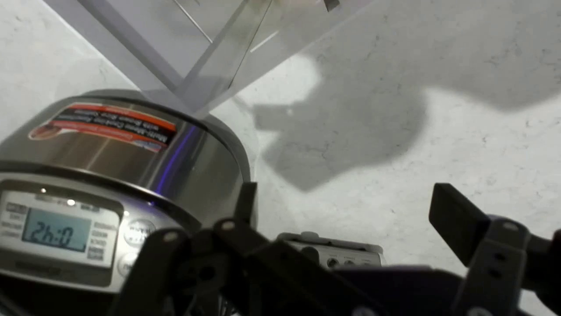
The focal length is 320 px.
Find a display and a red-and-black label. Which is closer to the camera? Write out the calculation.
Display: at (55, 233), depth: about 21.5 cm
Red-and-black label: at (105, 125), depth: about 25.9 cm
Compare the depths: 21.5 < 25.9
Closer: display
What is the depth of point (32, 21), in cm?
29.5
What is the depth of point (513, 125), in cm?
32.4
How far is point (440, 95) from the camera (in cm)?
31.0
